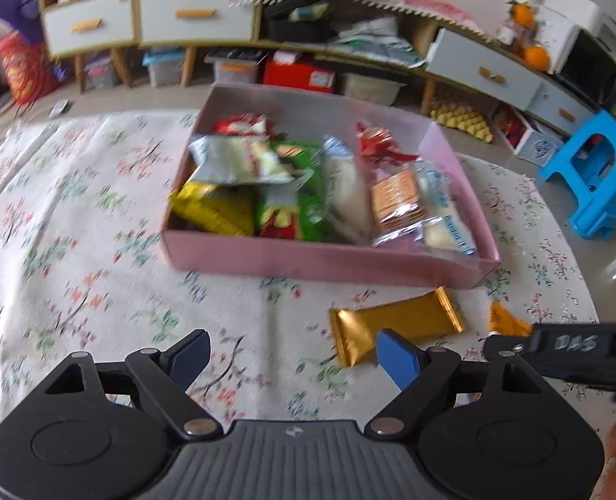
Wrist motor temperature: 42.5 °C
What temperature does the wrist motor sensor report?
The wrist motor sensor reports 42.5 °C.
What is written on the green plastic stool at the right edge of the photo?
The stool at the right edge is blue, not green, and no writing can be seen on it.
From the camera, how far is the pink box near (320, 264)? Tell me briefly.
About 206 mm from the camera.
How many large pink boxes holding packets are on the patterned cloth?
One
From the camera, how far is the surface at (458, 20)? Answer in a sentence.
It's roughly 703 mm from the lens.
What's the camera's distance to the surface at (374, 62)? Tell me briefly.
About 840 mm.
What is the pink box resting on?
A floral-patterned tablecloth
